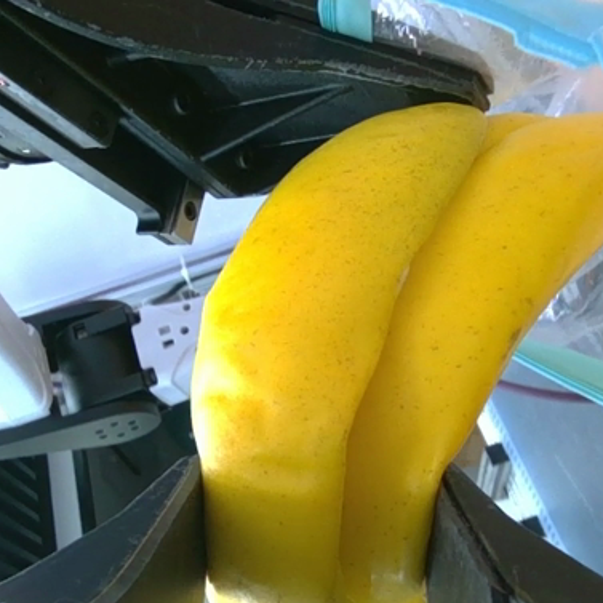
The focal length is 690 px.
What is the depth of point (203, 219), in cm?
83.3
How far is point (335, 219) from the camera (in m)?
0.12
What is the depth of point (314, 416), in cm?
11.8
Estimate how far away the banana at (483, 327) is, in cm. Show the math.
Physical size: about 10.5 cm
Opposite edges: (345, 587), (596, 115)
Size in pixels = sqrt((596 - 345)^2 + (587 - 115)^2) = 535 px
Depth = focal length * physical size / size in pixels = 690 * 10.5 / 535 = 13.5 cm
